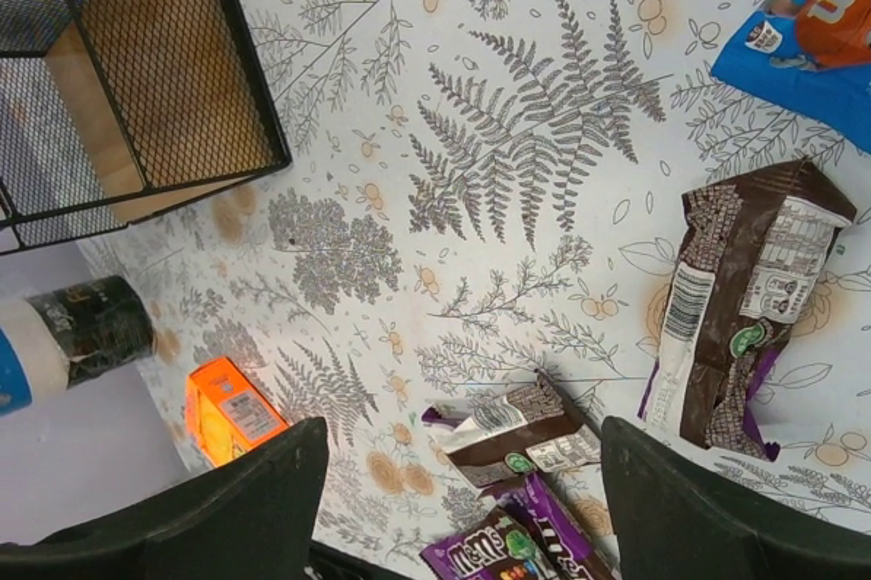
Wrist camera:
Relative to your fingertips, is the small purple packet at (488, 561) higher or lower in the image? The small purple packet at (488, 561) is lower in the image.
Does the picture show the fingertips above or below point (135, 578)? The fingertips appear above point (135, 578) in the picture.
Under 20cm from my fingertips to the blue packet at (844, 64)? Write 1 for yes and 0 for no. 1
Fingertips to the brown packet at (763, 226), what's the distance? The brown packet at (763, 226) is 12.9cm away.
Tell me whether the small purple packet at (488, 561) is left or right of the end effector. The answer is right.
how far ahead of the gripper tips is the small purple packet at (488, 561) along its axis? Approximately 6.1cm.
